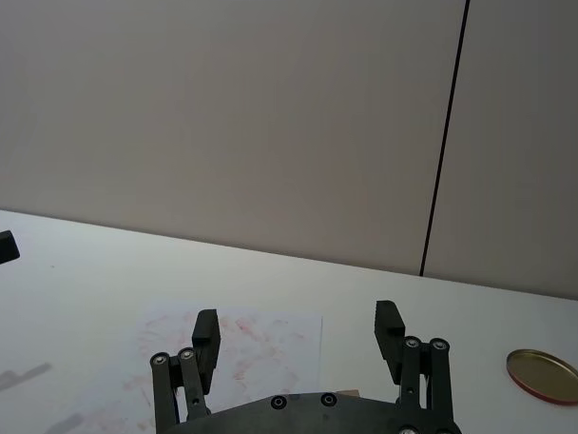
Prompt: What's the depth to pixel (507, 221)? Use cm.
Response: 47.1 centimetres

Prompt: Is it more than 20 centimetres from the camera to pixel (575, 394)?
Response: yes

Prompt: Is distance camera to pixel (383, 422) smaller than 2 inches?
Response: no

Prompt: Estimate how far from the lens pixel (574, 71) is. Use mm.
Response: 397 millimetres

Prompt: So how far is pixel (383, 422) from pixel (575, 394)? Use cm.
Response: 36.2 centimetres

